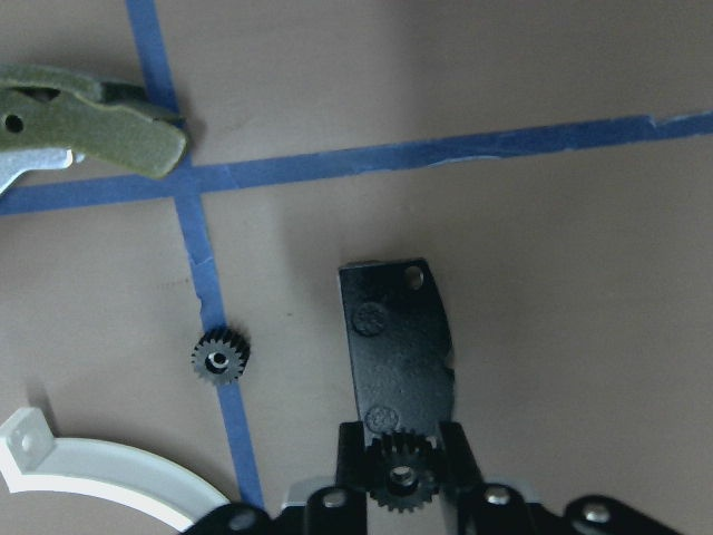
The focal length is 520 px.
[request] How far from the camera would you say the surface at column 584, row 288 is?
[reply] Approx. 0.209 meters.
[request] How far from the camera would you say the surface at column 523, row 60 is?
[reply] Approx. 0.184 meters.
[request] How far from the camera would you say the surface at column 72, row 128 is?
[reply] Approx. 0.170 meters.
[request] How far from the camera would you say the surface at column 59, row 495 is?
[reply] Approx. 0.236 meters.
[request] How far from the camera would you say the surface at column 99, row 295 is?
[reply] Approx. 0.208 meters.
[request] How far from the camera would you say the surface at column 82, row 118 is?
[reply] Approx. 0.166 meters.
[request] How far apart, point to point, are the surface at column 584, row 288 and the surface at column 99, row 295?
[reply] Approx. 0.196 meters.
